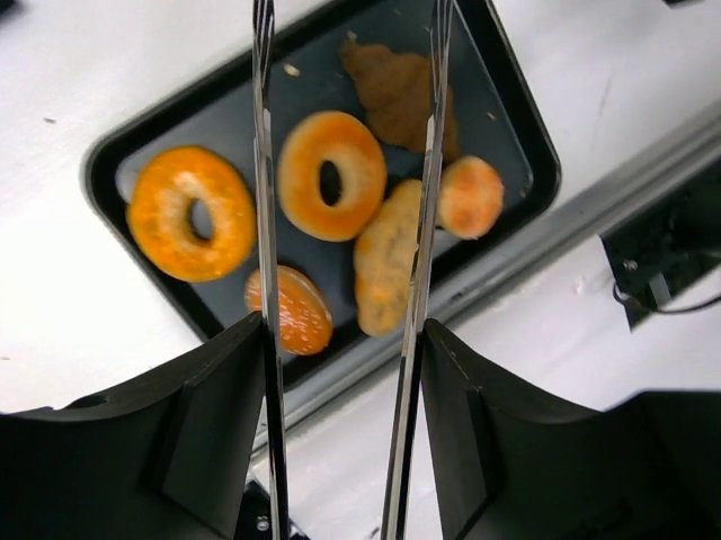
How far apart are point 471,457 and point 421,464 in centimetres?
40.9

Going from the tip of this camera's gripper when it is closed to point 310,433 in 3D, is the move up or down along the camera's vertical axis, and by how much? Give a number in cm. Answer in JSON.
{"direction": "down", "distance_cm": 13.1}

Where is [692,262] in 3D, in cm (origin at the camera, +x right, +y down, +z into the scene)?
(36.6, -1.3, 48.3)

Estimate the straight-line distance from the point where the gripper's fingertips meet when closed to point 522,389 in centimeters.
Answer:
7.6

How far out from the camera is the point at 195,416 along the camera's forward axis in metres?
0.08

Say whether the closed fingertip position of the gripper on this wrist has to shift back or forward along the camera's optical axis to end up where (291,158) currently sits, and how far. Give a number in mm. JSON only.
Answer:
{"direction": "forward", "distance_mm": 174}

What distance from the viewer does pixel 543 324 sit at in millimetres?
448

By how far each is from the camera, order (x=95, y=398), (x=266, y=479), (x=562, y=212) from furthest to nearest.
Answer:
(x=562, y=212), (x=266, y=479), (x=95, y=398)

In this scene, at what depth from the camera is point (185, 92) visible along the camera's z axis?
0.31 m

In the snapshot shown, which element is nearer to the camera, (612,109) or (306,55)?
(306,55)

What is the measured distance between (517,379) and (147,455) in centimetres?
6.9

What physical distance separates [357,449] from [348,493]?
0.05 m

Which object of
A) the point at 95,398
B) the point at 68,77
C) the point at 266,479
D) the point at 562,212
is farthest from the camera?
the point at 562,212

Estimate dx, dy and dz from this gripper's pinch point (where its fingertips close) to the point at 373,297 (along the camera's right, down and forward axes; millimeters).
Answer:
(16, 2, 196)

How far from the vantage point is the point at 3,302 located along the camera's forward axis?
32.2 centimetres

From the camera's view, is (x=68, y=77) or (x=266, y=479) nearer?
(x=68, y=77)

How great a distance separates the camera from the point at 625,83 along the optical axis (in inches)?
16.51

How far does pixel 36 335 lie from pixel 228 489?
1.027ft

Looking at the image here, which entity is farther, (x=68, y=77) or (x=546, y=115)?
(x=546, y=115)

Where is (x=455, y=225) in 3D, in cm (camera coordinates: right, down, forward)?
(7.7, -4.0, 36.1)

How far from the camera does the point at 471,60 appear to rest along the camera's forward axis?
0.37m

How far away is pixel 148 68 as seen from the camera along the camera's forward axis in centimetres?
31.5

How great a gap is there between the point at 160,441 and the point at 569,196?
443 millimetres

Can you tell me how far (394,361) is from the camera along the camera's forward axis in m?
0.42

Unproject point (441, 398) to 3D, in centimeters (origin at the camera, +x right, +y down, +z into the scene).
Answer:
(1.9, 3.0, 10.7)

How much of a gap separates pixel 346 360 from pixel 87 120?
0.895 feet

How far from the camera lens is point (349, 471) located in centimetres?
42.8
